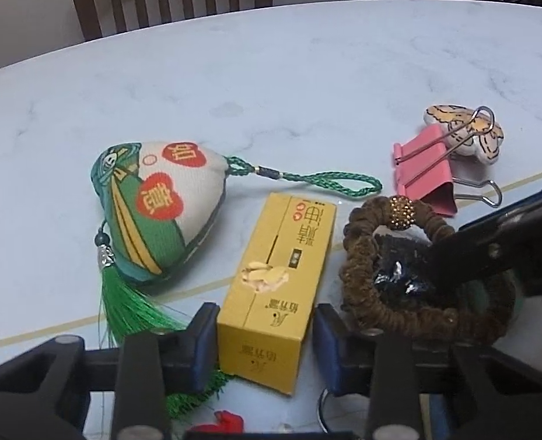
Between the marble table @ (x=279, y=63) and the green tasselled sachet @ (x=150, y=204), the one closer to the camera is the green tasselled sachet.
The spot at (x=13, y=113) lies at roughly 29.9 cm from the camera.
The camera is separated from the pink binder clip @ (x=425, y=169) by 21.9 cm.
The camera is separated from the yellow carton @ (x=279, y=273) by 15.7 cm.
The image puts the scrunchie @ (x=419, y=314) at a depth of 14.6 cm.
